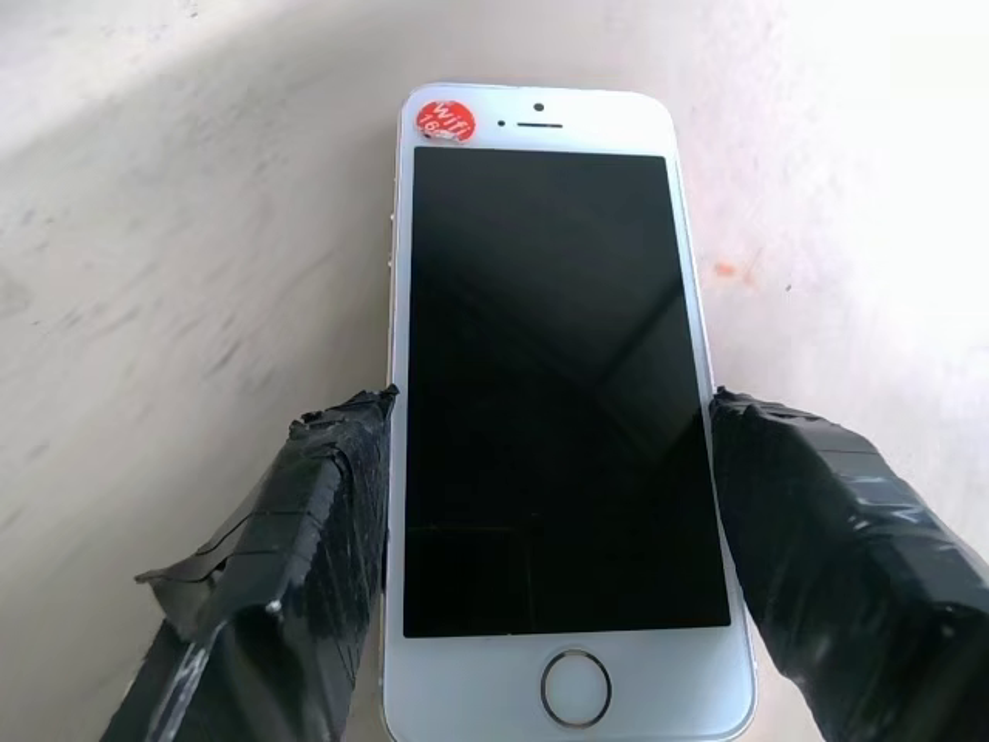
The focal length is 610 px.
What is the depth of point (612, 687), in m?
0.084
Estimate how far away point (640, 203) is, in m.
0.116
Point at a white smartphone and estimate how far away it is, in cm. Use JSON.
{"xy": [564, 603], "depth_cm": 8.7}
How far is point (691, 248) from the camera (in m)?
0.114
